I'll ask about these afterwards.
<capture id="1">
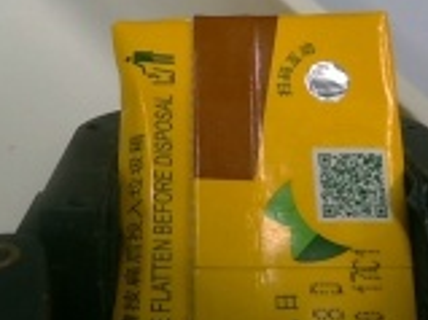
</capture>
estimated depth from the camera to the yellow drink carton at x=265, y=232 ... 8 cm.
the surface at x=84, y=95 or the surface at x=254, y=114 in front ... The surface at x=254, y=114.
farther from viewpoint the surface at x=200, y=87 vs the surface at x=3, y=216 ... The surface at x=3, y=216.
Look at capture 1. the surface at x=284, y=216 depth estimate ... 8 cm.
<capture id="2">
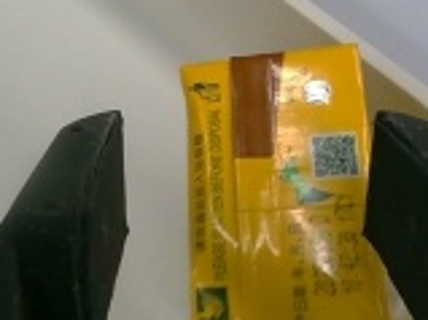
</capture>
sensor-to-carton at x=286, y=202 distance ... 13 cm.
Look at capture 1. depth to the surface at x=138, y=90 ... 9 cm.
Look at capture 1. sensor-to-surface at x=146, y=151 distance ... 9 cm.
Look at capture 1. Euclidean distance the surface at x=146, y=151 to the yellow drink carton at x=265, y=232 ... 2 cm.
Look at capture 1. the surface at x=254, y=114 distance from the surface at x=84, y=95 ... 12 cm.
